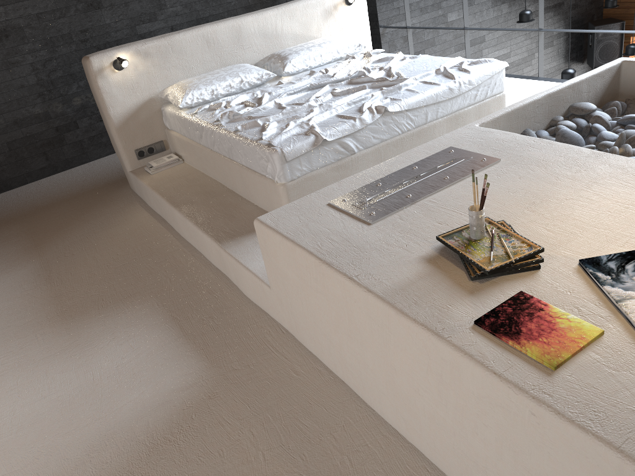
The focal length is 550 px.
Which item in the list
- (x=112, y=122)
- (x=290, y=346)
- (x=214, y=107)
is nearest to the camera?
(x=290, y=346)

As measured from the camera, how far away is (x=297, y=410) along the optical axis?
6.94 feet

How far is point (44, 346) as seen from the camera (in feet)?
9.29

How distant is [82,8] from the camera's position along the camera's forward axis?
521cm

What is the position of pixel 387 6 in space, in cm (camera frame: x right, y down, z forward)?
(87, -288, 687)

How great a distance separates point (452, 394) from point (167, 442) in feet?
3.84

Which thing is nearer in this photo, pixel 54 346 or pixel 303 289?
pixel 303 289

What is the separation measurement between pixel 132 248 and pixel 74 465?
1.80 m

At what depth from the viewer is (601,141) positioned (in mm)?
2823

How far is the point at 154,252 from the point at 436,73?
219 centimetres

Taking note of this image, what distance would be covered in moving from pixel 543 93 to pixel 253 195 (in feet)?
5.75

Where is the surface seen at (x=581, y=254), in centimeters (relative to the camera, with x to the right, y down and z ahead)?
(80, 5, 167)

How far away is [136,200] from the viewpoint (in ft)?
14.5

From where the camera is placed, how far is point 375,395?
1975 millimetres

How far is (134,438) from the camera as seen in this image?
2.15m

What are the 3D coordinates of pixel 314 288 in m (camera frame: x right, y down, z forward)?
(-0.01, 0.19, 2.06)

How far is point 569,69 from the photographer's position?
600 centimetres

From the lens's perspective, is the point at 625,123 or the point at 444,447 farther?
the point at 625,123

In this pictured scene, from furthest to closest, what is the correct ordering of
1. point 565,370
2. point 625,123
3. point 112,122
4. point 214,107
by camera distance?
1. point 112,122
2. point 214,107
3. point 625,123
4. point 565,370

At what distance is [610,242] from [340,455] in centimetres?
112

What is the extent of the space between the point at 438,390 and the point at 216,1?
543 centimetres

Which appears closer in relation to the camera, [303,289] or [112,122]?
[303,289]

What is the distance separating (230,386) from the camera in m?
2.31
